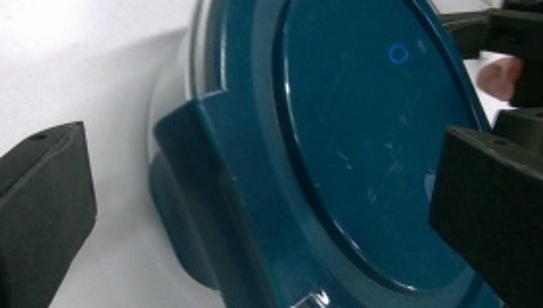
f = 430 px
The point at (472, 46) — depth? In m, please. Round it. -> 0.23 m
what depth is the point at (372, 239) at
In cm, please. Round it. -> 12 cm
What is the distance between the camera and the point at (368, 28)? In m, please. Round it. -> 0.15 m
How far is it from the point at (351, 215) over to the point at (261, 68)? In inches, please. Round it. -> 2 in
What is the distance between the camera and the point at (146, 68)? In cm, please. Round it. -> 16 cm
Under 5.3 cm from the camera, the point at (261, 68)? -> no
